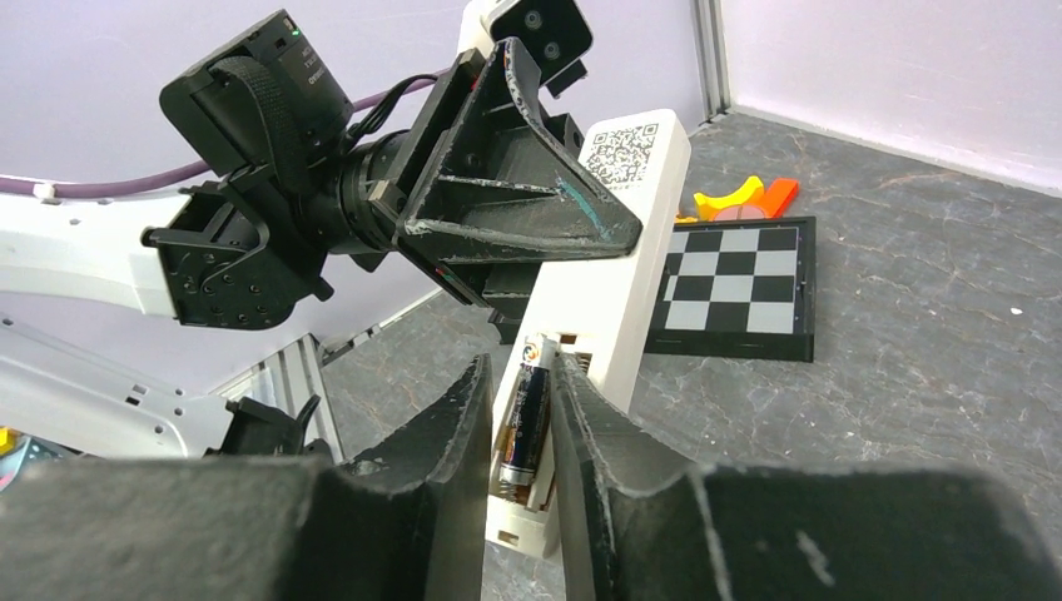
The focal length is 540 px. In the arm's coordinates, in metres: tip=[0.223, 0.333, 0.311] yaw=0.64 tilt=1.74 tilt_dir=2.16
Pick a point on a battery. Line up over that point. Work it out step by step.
Battery: pixel (525, 428)
Where the gripper would land: (531, 381)
Error right in the image ≈ -0.004 m
Error up in the image ≈ -0.012 m
Image right, in the arm's axes = (cos(yaw), sin(yaw)) = (cos(0.64), sin(0.64)) = (0.802, 0.597)
Image up, in the arm's axes = (-sin(yaw), cos(yaw)) = (-0.597, 0.802)
Move = error right × image right + error up × image up = -0.004 × (0.802, 0.597) + (-0.012) × (-0.597, 0.802) = (0.004, -0.012) m
Target = tip + move = (0.223, 0.333) + (0.004, -0.012) = (0.227, 0.321) m
Distance to move = √(0.004² + (-0.012)²) = 0.013 m
Lined up before the move (within 0.02 m)? 0.013 < 0.02, so yes
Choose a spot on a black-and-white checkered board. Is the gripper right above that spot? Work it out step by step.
Black-and-white checkered board: pixel (732, 293)
Where the gripper would land: (531, 381)
Error right in the image ≈ 0.112 m
Error up in the image ≈ 0.282 m
Image right, in the arm's axes = (cos(yaw), sin(yaw)) = (cos(0.64), sin(0.64)) = (0.802, 0.597)
Image up, in the arm's axes = (-sin(yaw), cos(yaw)) = (-0.597, 0.802)
Move = error right × image right + error up × image up = 0.112 × (0.802, 0.597) + 0.282 × (-0.597, 0.802) = (-0.079, 0.293) m
Target = tip + move = (0.223, 0.333) + (-0.079, 0.293) = (0.144, 0.626) m
Distance to move = √((-0.079)² + 0.293²) = 0.303 m
Lined up (within 0.02 m)? 0.303 ≥ 0.02, so no
